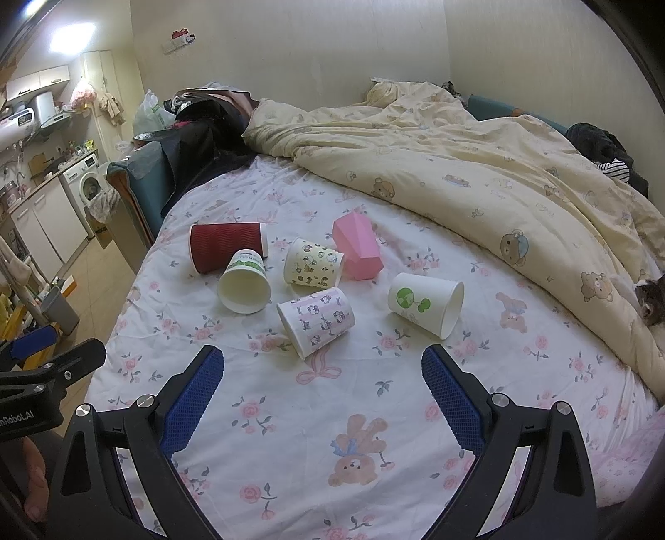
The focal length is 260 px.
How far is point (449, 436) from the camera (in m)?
0.19
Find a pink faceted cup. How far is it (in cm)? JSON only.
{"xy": [358, 247], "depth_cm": 35.8}
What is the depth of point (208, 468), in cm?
18.6
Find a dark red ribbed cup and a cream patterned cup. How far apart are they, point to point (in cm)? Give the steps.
Dark red ribbed cup: at (227, 247), depth ≈ 38.3 cm
Cream patterned cup: at (312, 264), depth ≈ 33.3 cm
Gap in the image plane ≈ 14.0 cm
Depth gap = 38.3 − 33.3 = 5.0 cm
Total distance = √(gap in the image plane² + depth gap²) = √(14.0² + 5.0²) = 14.9 cm
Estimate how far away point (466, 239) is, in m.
0.39
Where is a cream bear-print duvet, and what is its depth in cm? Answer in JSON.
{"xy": [457, 166], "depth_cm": 46.9}
